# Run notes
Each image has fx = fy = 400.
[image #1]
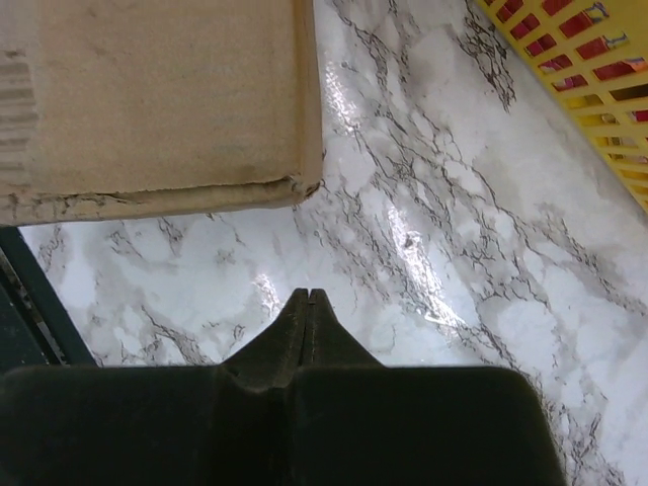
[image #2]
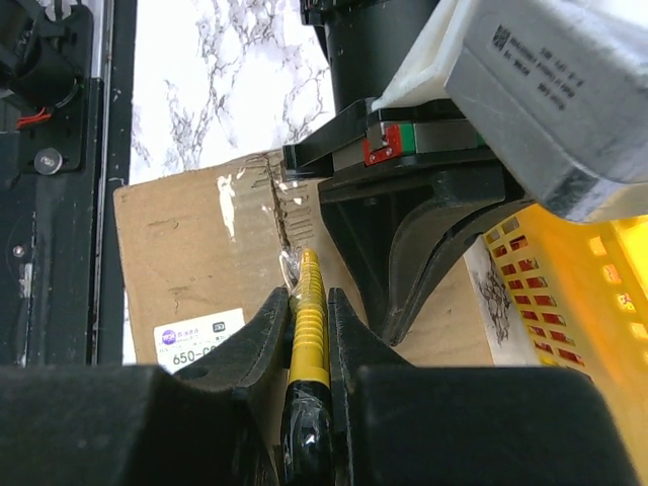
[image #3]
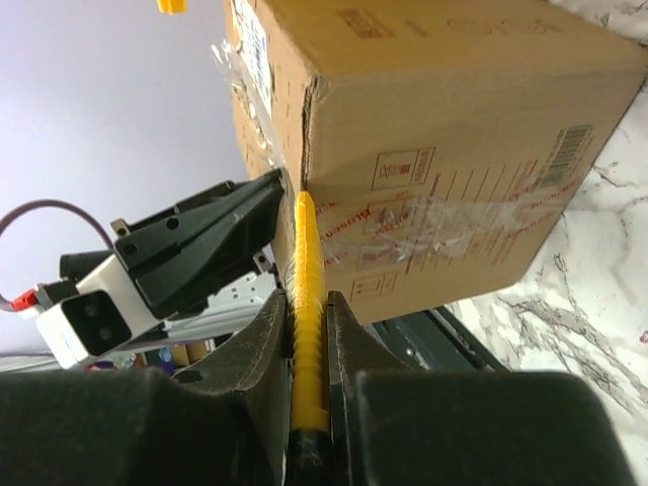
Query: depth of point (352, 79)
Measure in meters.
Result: 0.160
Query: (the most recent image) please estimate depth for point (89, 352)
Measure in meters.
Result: 0.242
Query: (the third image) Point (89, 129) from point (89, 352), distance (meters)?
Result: 0.615
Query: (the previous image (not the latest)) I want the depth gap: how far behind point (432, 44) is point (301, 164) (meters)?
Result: 0.091
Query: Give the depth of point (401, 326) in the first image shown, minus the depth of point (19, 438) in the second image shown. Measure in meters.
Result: 0.283
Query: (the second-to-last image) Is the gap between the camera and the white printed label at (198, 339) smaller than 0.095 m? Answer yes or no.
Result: No
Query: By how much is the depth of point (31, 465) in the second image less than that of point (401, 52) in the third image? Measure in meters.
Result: 0.148
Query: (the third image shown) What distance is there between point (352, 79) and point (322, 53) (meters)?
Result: 0.022
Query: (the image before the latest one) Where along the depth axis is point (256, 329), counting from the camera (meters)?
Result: 0.103
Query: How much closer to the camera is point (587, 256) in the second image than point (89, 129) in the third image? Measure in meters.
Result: 0.495
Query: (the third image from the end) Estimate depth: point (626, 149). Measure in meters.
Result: 0.239
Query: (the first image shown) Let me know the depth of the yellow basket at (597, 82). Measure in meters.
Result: 0.212
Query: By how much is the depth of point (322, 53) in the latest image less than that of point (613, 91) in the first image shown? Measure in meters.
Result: 0.042
